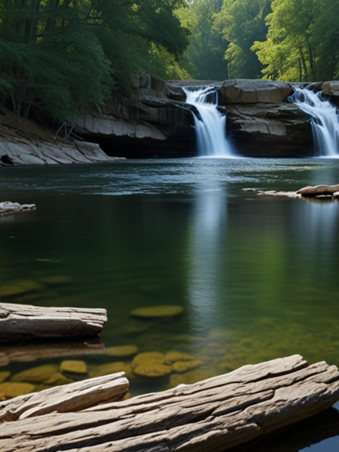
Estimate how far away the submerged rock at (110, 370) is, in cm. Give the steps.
Edges: (88, 373), (133, 374)
Real span ≈ 23.5 cm
Span in pixels = sqrt((133 - 88)^2 + (374 - 373)^2) = 45 px
Focal length ≈ 500 px
Distance from the camera = focal length * real span / span in pixels = 500 * 23.5 / 45 = 261.1 cm
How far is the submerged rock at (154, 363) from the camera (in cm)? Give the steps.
Edges: (131, 366), (171, 366)
Real span ≈ 21.7 cm
Span in pixels = 171 - 131 = 40 px
Distance from the camera = focal length * real span / span in pixels = 500 * 21.7 / 40 = 271.2 cm
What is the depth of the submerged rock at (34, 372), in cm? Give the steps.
Edges: (10, 380), (57, 368)
Real span ≈ 25.3 cm
Span in pixels = sqrt((57 - 10)^2 + (380 - 368)^2) = 49 px
Distance from the camera = focal length * real span / span in pixels = 500 * 25.3 / 49 = 258.2 cm
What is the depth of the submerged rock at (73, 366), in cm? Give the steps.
Edges: (59, 367), (87, 368)
Real span ≈ 14.9 cm
Span in pixels = sqrt((87 - 59)^2 + (368 - 367)^2) = 28 px
Distance from the camera = focal length * real span / span in pixels = 500 * 14.9 / 28 = 266.1 cm
